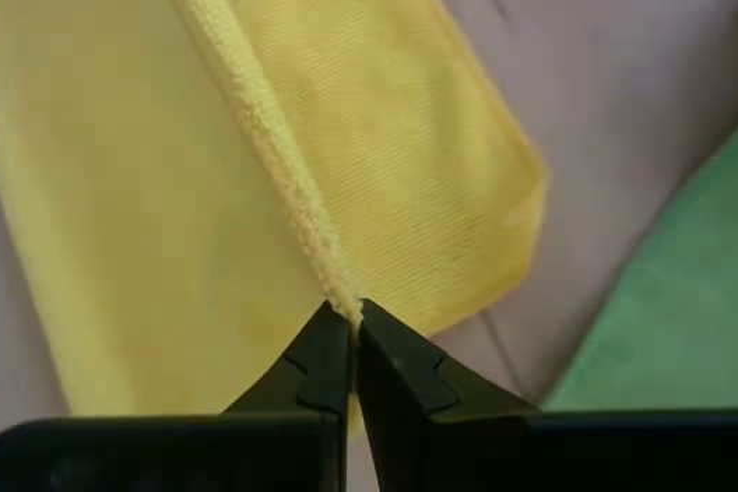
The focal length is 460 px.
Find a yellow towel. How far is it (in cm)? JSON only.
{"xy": [125, 80], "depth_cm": 20.0}
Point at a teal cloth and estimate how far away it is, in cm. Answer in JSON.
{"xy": [671, 354], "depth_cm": 14.5}
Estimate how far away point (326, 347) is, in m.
0.078
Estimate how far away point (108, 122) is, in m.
0.199
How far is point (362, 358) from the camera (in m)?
0.092
